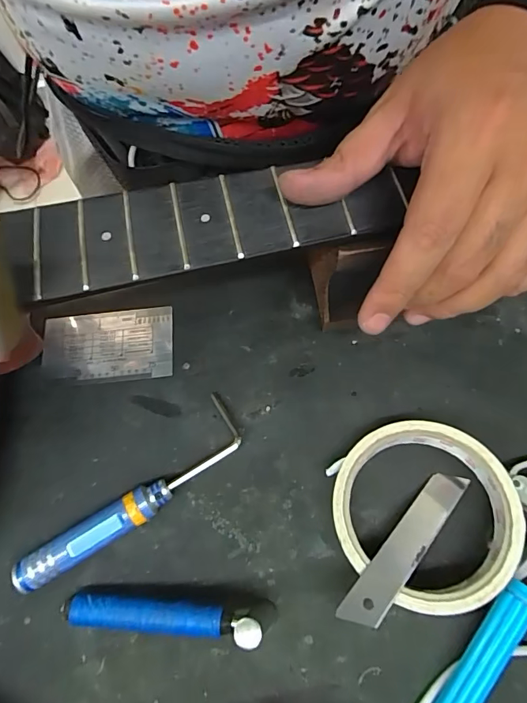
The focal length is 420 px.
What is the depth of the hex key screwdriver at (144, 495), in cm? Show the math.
Opposite edges: (23, 594), (230, 414)
Physical size parallel to the image plane ~ 15.7 cm
Apparent size = sqrt((230 - 23)**2 + (594 - 414)**2) = 274 px
Distance = focal length * physical size / apparent size = 420 * 15.7 / 274 = 24.1 cm
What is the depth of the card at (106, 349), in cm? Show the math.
Opposite edges: (42, 354), (173, 342)
Physical size parallel to the image plane ~ 9.0 cm
Apparent size = sqrt((173 - 42)**2 + (354 - 342)**2) = 132 px
Distance = focal length * physical size / apparent size = 420 * 9.0 / 132 = 28.6 cm
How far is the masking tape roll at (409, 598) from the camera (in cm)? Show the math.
Opposite edges: (431, 421), (432, 616)
Physical size parallel to the image plane ~ 10.4 cm
Apparent size = sqrt((432 - 431)**2 + (616 - 421)**2) = 195 px
Distance = focal length * physical size / apparent size = 420 * 10.4 / 195 = 22.4 cm
